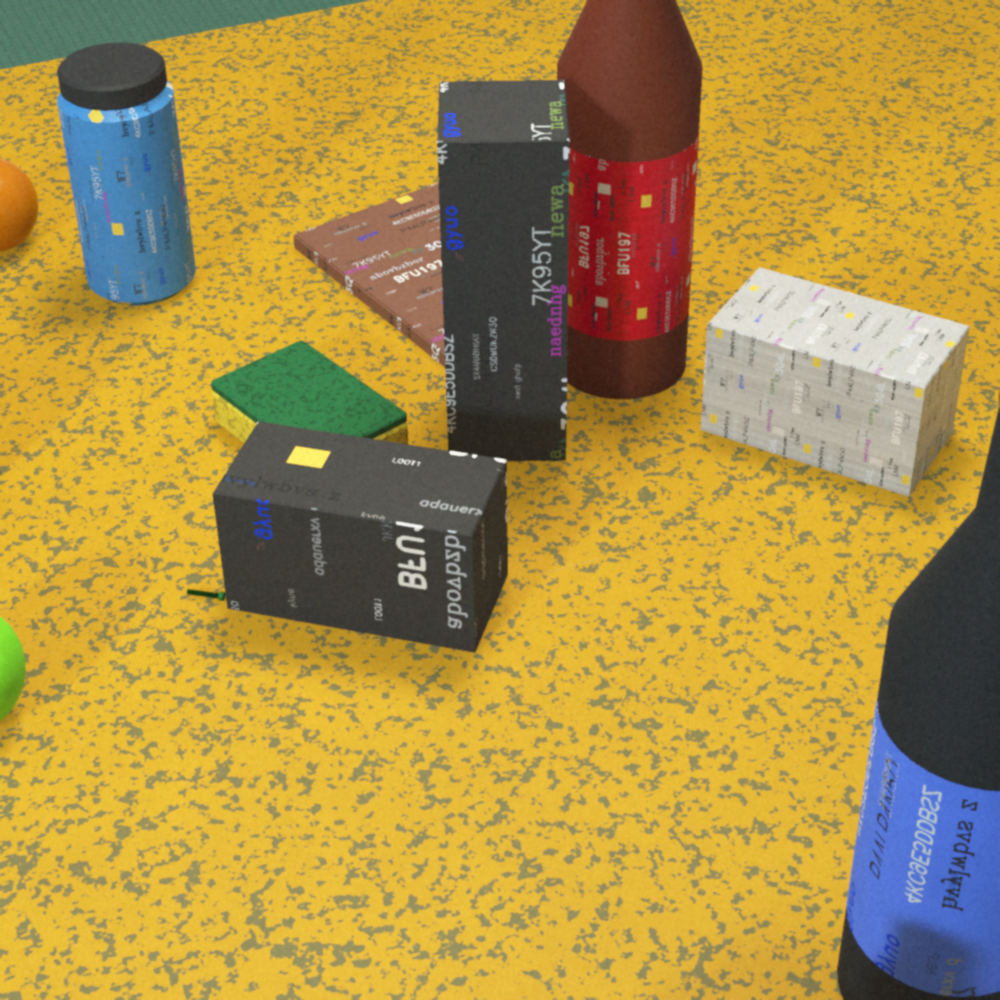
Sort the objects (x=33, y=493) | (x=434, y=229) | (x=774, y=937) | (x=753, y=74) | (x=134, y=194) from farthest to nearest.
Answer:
(x=753, y=74) → (x=434, y=229) → (x=134, y=194) → (x=33, y=493) → (x=774, y=937)

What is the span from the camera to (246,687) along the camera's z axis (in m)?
0.92

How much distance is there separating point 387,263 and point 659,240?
0.731 feet

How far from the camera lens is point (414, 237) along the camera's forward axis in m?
1.22

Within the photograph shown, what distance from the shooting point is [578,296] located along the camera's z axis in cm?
106.6

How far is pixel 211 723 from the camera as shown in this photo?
897 mm

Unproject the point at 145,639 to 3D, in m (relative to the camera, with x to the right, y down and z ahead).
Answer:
(-0.172, 0.068, 0.943)

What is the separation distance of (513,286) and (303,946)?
357 mm

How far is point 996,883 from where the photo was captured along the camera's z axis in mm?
683

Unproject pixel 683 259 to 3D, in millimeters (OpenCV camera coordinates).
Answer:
(100, -131, 1059)

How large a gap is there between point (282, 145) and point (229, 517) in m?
0.49

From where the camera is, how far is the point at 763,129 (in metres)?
1.35

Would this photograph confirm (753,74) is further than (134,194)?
Yes

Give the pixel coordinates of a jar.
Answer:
(126, 172)

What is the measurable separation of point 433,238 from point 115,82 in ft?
0.75

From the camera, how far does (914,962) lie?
71.8cm

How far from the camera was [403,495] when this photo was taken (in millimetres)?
910

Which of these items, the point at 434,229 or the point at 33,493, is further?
the point at 434,229
